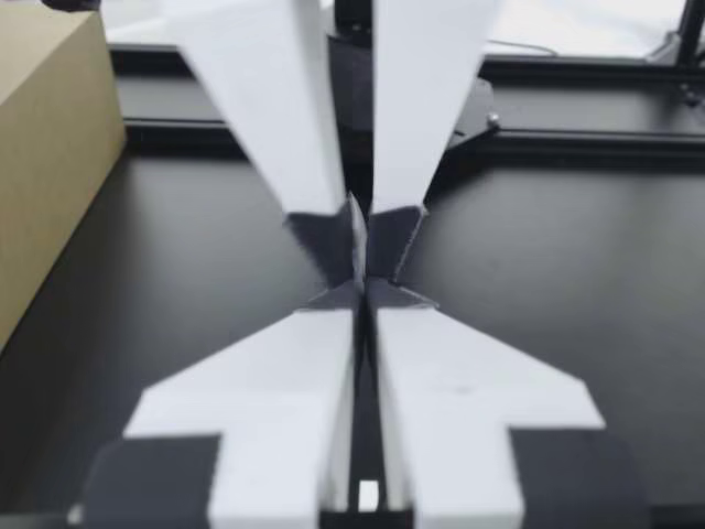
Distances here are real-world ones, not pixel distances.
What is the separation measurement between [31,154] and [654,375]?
39.9 cm

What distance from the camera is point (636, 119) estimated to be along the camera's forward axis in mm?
654

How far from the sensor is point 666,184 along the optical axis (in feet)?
1.865

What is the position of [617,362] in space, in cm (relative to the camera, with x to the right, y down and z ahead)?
(14.4, 6.0, 41.6)

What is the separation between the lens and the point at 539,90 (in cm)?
69.9

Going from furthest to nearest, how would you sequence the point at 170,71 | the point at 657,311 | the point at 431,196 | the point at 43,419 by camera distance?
the point at 170,71
the point at 431,196
the point at 657,311
the point at 43,419

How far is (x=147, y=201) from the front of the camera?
1.762ft

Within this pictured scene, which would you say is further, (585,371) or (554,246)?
(554,246)

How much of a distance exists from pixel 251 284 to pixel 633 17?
1.837 ft

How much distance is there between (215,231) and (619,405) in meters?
0.295

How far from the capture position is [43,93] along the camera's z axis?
0.447 m

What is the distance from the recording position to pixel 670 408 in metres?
0.389

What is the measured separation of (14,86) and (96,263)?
125 millimetres

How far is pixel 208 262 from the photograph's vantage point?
0.481 metres

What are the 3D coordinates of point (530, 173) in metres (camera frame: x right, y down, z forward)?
(0.128, -0.072, 0.578)

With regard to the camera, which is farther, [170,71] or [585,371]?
[170,71]

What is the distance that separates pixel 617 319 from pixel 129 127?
421 millimetres

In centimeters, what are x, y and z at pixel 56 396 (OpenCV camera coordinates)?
(-17.6, 7.5, 38.9)

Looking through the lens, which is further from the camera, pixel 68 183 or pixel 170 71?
pixel 170 71

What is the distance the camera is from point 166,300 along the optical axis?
1.480 feet

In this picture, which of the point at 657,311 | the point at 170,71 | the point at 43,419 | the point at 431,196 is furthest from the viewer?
the point at 170,71

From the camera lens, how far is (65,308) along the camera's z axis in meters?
0.444

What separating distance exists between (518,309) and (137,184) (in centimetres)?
31.2
